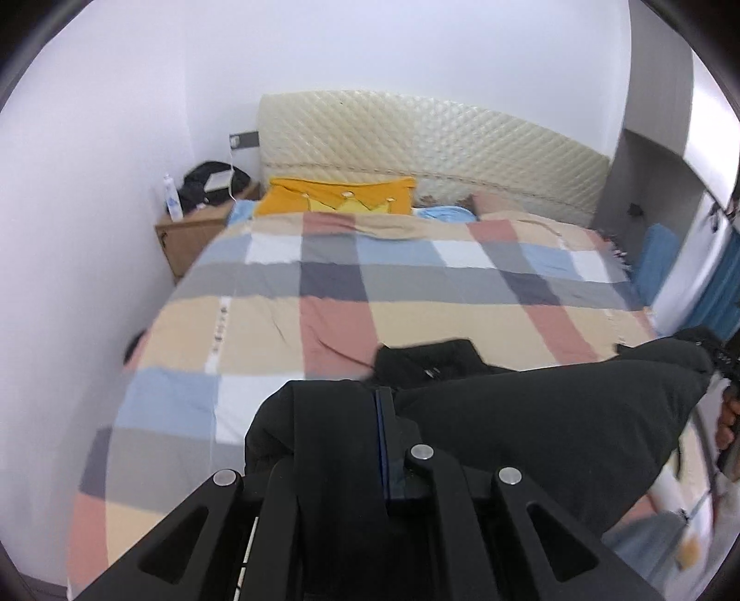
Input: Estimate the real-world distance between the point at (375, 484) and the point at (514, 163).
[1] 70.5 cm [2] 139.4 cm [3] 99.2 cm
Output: 2
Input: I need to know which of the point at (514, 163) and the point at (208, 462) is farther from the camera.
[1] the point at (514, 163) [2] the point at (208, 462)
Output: 1
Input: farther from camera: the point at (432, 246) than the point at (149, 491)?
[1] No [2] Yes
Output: 2
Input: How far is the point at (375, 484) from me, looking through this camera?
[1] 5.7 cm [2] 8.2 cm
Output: 2
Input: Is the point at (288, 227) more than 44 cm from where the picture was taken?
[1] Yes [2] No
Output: 1
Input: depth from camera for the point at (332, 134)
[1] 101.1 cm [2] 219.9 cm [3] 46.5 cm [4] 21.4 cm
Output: 1
